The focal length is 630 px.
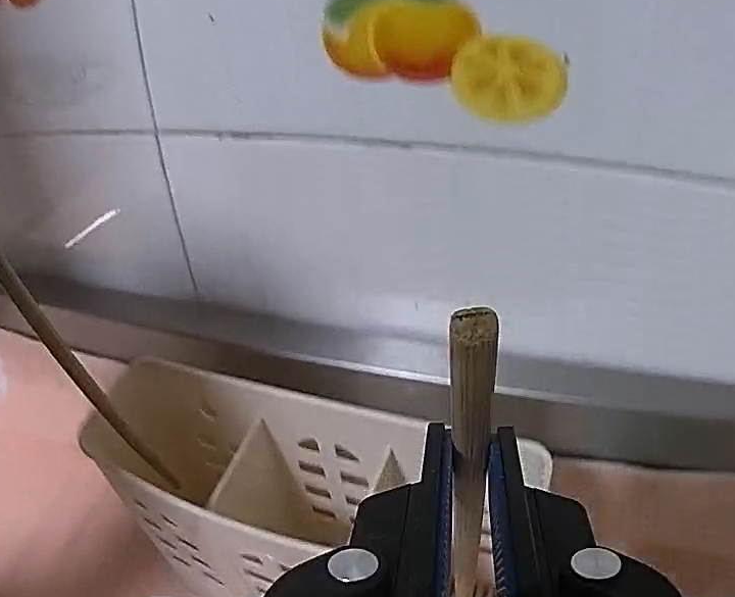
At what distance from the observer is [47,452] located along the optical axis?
0.42 m

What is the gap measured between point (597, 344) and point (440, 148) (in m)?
0.12

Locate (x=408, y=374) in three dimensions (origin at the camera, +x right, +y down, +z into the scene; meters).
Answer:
(0.020, 0.037, 0.311)

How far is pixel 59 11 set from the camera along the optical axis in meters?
0.27

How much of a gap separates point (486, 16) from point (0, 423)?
461 mm

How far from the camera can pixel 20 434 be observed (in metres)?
0.43

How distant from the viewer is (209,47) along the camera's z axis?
0.860 ft

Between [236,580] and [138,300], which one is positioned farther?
[138,300]

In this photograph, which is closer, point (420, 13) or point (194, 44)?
point (420, 13)

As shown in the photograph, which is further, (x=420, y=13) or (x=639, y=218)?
(x=639, y=218)

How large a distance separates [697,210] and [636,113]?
0.05 m

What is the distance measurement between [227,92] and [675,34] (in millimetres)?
193

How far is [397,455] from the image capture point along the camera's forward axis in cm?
26.4

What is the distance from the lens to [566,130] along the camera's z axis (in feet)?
0.77

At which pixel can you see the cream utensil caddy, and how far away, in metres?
(263, 498), 0.286 metres

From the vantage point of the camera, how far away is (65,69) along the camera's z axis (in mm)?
296

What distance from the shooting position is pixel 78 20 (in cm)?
27.4

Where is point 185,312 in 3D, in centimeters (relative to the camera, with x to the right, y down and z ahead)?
(-10.8, 0.9, 36.1)
